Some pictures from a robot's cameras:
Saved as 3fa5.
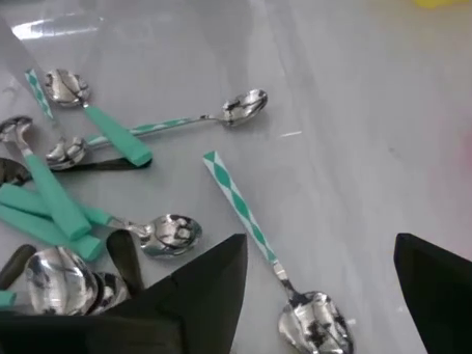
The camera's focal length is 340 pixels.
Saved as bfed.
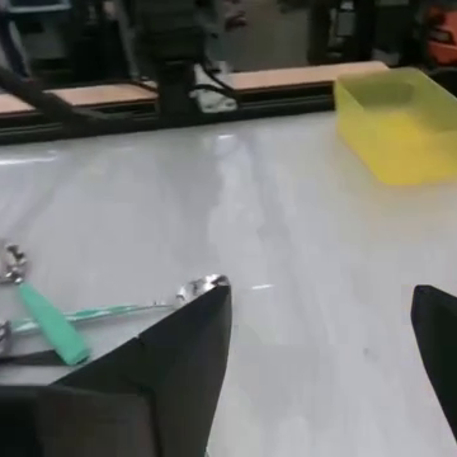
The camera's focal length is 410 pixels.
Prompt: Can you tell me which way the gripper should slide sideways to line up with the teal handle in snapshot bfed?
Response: left

